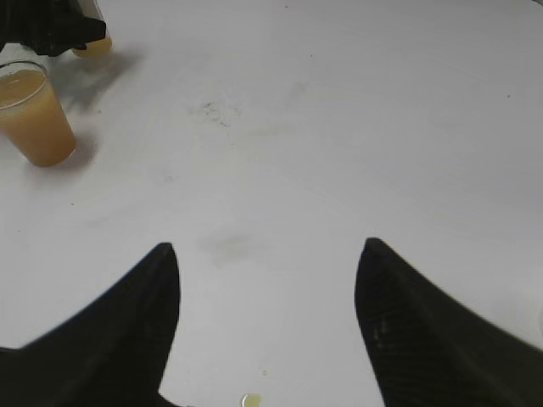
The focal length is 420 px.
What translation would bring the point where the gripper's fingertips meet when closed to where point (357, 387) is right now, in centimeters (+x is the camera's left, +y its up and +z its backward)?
(-6.3, -12.1, -18.7)

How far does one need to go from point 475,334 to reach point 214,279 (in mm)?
306

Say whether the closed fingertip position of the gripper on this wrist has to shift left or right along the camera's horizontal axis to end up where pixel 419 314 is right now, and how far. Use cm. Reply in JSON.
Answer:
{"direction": "right", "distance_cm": 3.0}

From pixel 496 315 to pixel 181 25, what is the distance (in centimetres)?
52.7

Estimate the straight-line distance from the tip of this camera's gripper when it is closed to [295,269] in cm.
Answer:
24.9

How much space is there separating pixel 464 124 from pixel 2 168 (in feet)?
1.653

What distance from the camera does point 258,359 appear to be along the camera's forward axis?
32.2 cm

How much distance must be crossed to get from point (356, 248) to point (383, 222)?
0.039 metres

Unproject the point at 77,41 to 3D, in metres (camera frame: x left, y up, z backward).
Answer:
(0.224, 0.168, -0.480)

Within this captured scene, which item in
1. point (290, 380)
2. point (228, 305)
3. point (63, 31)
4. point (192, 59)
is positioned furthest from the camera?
point (192, 59)

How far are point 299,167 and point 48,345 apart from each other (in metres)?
0.373

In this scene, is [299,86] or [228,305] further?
[299,86]

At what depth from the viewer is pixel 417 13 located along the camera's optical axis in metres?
0.585

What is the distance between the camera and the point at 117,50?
0.570 metres

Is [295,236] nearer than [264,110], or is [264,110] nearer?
[295,236]

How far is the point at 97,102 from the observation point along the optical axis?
509 millimetres

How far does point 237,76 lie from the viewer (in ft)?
1.726

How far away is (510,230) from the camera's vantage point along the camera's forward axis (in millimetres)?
379

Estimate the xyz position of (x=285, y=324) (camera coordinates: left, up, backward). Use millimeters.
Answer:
(-10, -110, -337)

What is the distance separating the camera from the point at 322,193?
413 millimetres

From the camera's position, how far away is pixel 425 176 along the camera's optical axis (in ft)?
1.375

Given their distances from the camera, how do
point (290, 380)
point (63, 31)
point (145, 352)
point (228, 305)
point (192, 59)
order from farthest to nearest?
point (192, 59), point (63, 31), point (228, 305), point (290, 380), point (145, 352)

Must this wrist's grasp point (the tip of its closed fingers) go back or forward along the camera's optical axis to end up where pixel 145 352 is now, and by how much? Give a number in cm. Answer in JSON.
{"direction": "back", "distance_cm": 3.3}

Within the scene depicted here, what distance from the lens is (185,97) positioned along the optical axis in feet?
1.663

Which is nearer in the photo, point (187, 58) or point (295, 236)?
point (295, 236)

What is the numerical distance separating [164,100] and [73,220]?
7.07 inches

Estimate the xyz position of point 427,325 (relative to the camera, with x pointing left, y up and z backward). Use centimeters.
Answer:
(-2.9, -2.6, -7.9)
